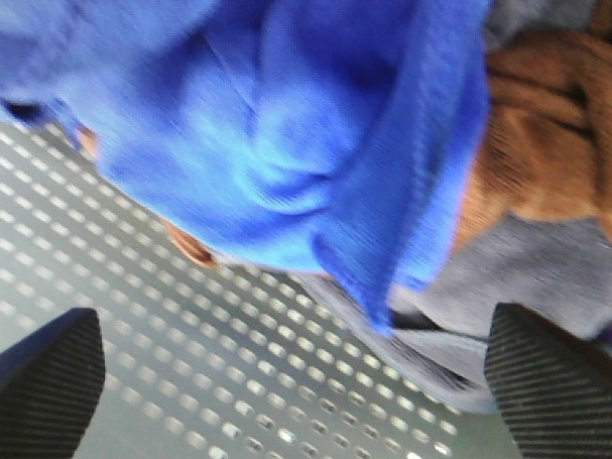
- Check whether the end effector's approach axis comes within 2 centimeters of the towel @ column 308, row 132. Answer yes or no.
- No.
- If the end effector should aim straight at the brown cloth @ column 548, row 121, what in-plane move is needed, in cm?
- 8.3 centimeters to the right and 4.2 centimeters up in the gripper's frame.
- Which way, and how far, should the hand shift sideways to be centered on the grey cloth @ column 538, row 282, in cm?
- Probably 8.8 centimeters to the right.
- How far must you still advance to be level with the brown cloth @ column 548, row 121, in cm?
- About 5.9 centimeters, forward only.
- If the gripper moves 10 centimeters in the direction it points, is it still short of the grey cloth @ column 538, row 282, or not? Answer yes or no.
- No.
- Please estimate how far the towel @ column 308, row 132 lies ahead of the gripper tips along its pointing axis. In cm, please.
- 6.8 centimeters along the approach axis.
